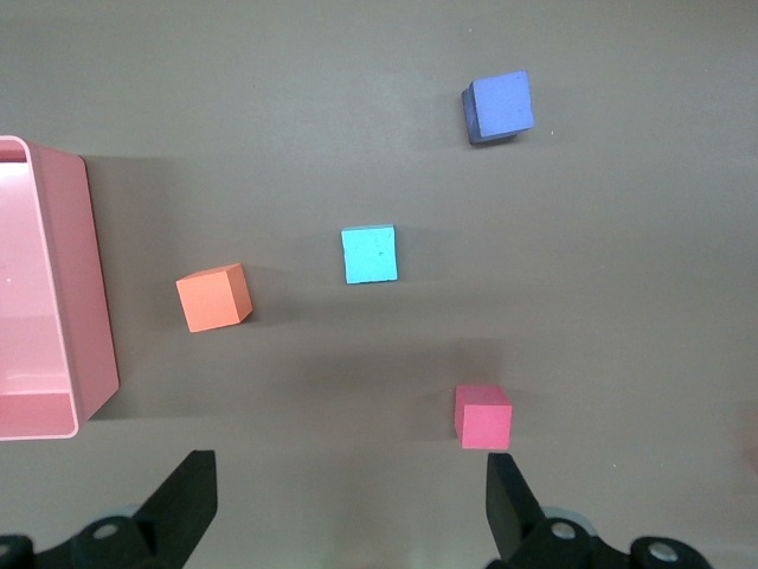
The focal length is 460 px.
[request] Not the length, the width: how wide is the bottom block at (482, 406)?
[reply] 6.8 centimeters
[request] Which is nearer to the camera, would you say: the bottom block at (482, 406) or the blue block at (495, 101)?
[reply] The blue block
